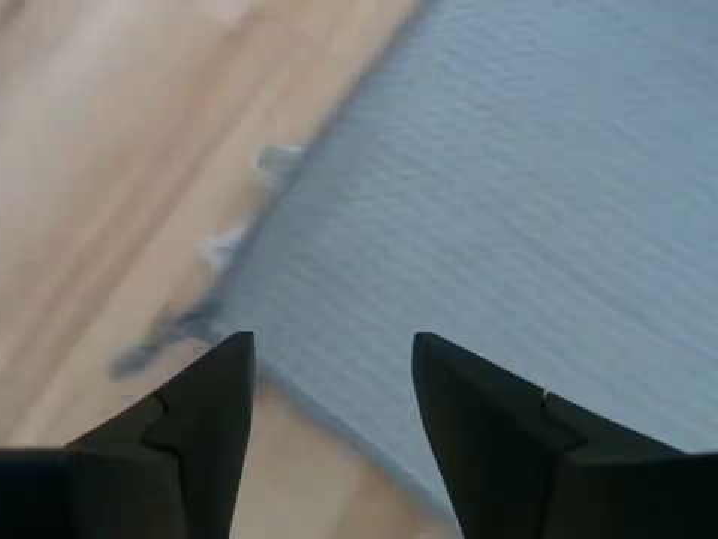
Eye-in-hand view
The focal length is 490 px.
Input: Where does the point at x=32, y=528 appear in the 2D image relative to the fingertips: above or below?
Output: below
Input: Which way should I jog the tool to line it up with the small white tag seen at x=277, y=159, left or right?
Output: left
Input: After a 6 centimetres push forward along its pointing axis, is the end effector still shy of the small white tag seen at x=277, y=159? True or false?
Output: true
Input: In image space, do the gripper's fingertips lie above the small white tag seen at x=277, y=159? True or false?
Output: false
